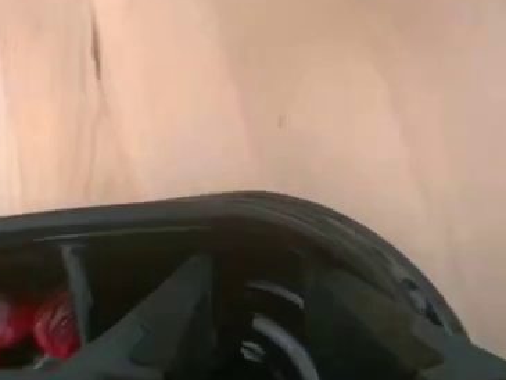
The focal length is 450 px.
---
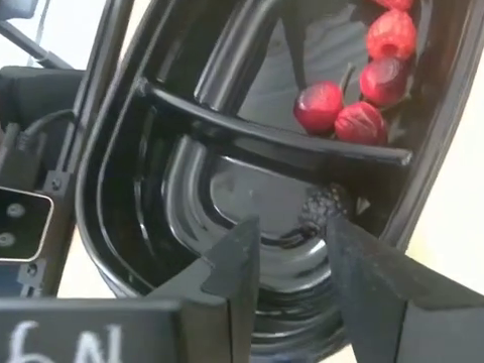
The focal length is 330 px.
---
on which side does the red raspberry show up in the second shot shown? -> right
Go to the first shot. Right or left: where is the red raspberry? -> left
